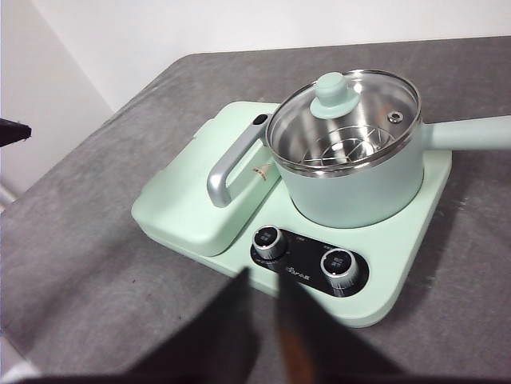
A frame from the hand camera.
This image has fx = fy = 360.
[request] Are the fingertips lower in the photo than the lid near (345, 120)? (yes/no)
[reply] Yes.
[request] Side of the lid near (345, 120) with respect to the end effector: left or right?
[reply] To grasp the lid near (345, 120), the jaws have to slide right.
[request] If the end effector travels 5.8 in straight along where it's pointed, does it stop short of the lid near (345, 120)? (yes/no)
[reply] Yes.
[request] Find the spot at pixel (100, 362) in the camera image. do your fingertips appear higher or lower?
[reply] The fingertips are higher in the camera image.
